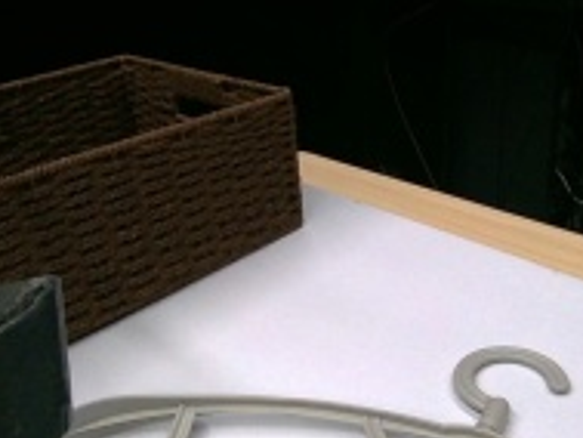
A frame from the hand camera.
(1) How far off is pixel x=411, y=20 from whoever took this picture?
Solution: 1461 millimeters.
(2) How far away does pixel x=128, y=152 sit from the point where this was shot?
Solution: 455 millimeters.
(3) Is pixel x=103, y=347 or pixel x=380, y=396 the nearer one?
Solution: Pixel x=380, y=396.
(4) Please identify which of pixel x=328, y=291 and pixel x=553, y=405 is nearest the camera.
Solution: Pixel x=553, y=405.
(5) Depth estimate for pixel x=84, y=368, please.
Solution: 438 millimeters.
